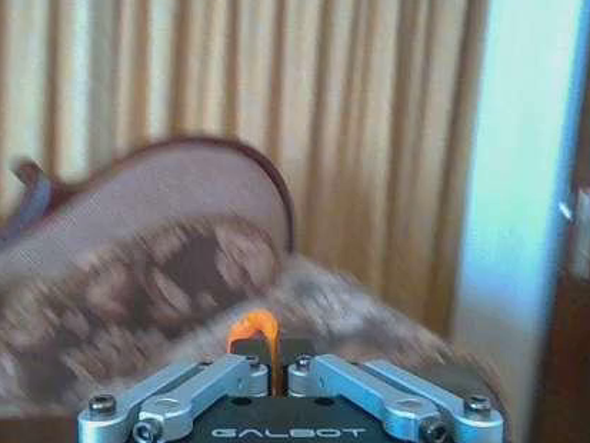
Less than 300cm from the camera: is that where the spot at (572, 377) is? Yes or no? Yes
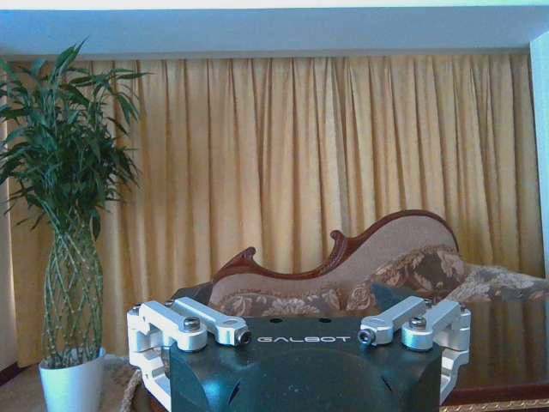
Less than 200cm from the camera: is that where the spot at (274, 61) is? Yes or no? No
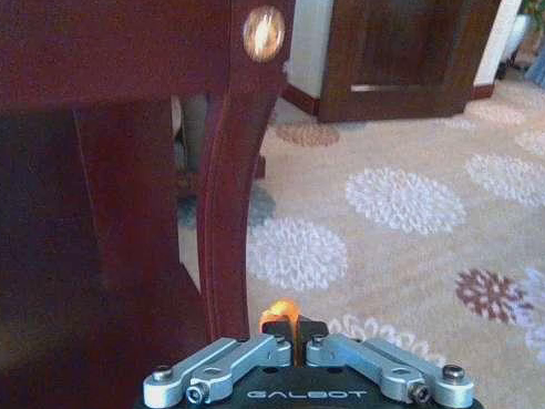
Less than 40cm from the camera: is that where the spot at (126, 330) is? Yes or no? No
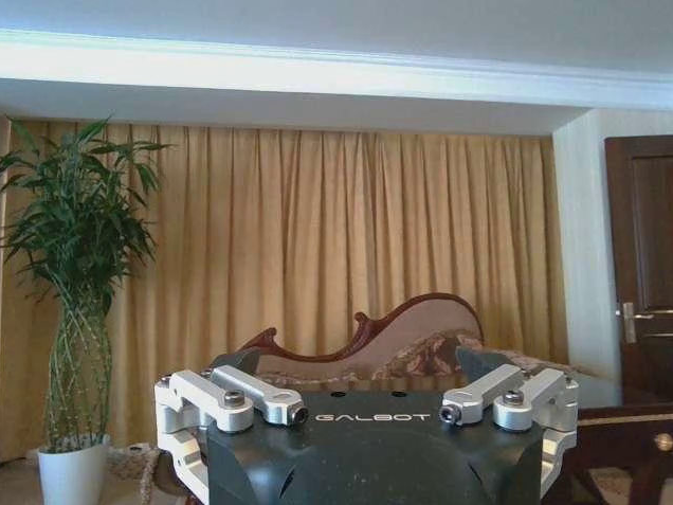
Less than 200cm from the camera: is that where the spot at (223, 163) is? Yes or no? No
